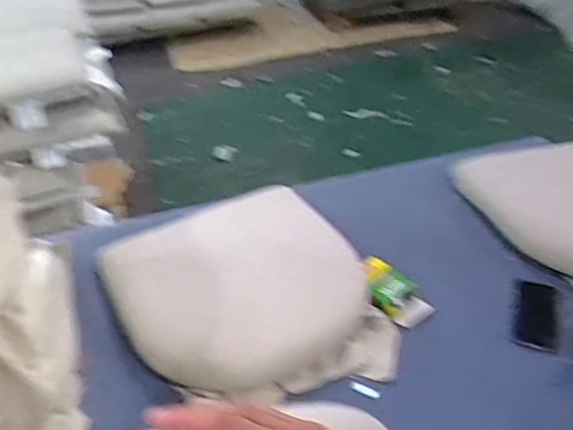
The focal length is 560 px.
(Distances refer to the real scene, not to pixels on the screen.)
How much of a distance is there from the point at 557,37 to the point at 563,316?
2016 millimetres

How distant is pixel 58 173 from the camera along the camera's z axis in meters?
1.704

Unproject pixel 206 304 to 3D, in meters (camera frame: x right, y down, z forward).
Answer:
(-0.137, 0.154, 0.958)

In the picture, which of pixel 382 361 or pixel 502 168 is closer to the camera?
pixel 382 361

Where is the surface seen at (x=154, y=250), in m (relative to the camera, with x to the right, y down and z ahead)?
(-0.258, 0.070, 1.089)

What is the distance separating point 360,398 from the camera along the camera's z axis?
919 mm

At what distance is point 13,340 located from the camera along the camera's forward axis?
2.391ft

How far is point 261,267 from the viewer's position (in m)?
1.022

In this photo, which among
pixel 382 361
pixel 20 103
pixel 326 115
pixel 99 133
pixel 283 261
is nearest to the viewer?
pixel 382 361

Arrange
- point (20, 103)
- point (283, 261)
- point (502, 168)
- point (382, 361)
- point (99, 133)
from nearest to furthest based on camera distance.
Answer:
point (382, 361) < point (283, 261) < point (502, 168) < point (20, 103) < point (99, 133)

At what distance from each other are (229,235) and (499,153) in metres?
0.649

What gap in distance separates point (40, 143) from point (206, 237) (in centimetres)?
82.3

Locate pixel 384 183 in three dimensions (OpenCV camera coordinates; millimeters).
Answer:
(225, -72, 1285)

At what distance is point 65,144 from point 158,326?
3.022 ft

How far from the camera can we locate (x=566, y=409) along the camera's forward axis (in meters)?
0.871

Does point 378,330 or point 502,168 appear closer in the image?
point 378,330

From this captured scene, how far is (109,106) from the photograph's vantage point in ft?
5.870

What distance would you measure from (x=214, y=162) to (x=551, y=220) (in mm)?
1871

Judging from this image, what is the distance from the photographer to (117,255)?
43.92 inches

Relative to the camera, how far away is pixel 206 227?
108.7cm

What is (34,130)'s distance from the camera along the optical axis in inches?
62.13

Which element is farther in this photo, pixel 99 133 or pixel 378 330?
pixel 99 133
